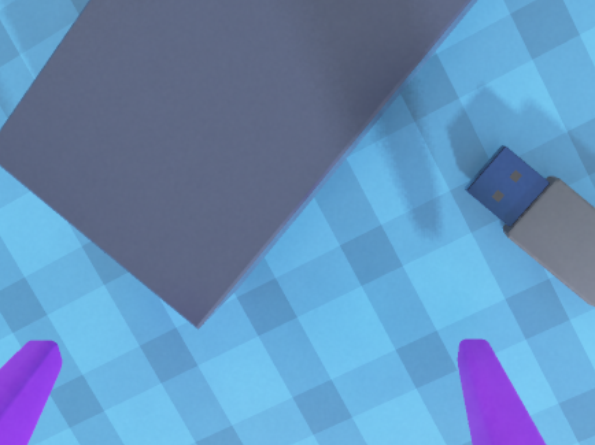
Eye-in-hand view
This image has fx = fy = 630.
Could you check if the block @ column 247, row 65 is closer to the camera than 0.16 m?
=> Yes
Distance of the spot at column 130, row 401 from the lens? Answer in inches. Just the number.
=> 6.1
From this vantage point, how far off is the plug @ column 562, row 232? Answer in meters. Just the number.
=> 0.123
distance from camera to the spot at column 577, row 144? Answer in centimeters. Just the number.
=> 12.8
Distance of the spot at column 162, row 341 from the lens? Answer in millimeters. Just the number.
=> 152
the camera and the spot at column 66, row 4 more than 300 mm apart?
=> No
